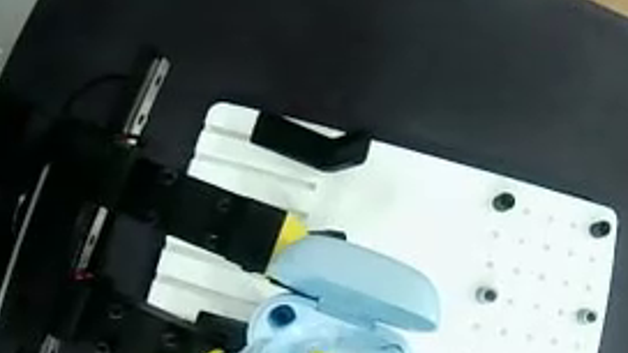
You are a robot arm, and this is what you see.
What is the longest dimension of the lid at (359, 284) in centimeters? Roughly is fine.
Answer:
4cm
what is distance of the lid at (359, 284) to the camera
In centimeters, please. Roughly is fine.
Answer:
12cm
